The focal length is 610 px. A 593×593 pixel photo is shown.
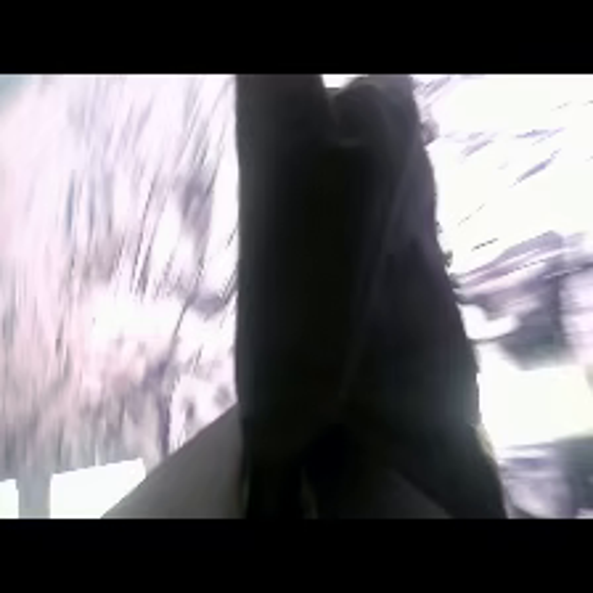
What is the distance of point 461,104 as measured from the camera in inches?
14.94

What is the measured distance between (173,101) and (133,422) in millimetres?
336

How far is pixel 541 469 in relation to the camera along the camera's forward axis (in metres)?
0.382

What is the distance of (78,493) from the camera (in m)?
0.771

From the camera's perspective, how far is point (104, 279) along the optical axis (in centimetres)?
66.5

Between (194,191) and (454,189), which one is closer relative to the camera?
(454,189)

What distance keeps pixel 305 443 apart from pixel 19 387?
0.777 m

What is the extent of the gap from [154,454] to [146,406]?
0.052m

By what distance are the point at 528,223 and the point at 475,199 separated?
0.120 feet

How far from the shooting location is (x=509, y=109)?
0.361 m

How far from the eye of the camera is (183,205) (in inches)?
22.30

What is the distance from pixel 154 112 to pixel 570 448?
0.441 metres

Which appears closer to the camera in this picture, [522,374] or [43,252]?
[522,374]

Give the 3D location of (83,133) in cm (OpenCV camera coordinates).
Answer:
(-18.5, -20.6, 64.2)

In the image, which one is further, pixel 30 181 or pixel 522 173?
pixel 30 181

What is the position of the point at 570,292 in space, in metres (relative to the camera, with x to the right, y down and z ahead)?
(0.180, -0.021, 0.352)

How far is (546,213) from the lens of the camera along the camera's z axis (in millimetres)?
354

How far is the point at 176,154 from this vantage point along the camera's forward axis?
559mm

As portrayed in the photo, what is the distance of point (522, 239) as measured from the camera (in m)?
0.366

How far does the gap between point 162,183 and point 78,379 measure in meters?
0.281

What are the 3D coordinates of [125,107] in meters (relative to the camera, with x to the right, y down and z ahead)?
(-0.129, -0.215, 0.591)
